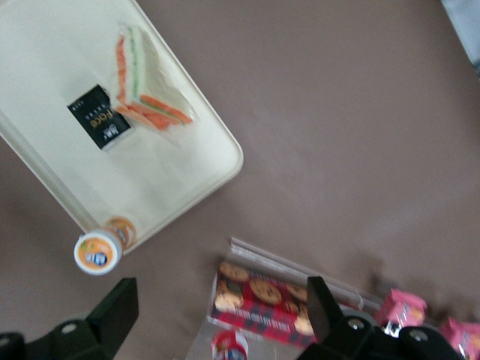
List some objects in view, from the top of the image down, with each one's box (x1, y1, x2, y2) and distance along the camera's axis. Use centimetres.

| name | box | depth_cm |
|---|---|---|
| white plastic tray | [0, 0, 243, 244] | 40.1 |
| wrapped sandwich | [114, 26, 195, 134] | 32.2 |
| black coffee packet | [68, 85, 130, 149] | 39.0 |
| small bottle | [74, 217, 136, 275] | 36.3 |
| red cookie package | [211, 262, 316, 347] | 36.1 |
| red snack packet | [374, 289, 427, 338] | 42.0 |

